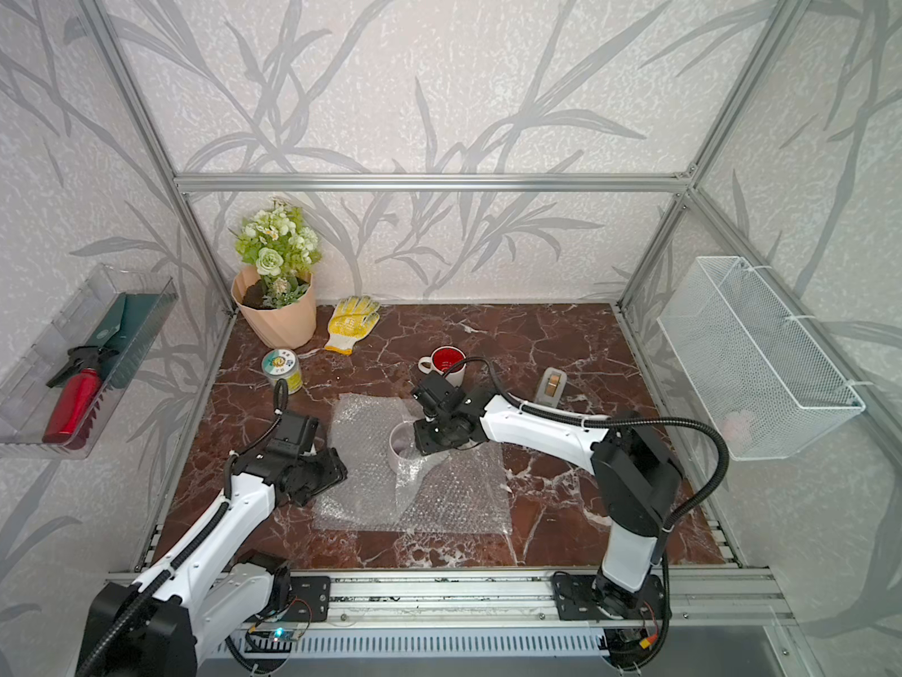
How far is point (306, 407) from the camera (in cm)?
104.0
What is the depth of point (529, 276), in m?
1.210
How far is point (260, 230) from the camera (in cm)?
92.0
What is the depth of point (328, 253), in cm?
113.1
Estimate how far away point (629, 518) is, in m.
0.489
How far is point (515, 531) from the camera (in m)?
0.830
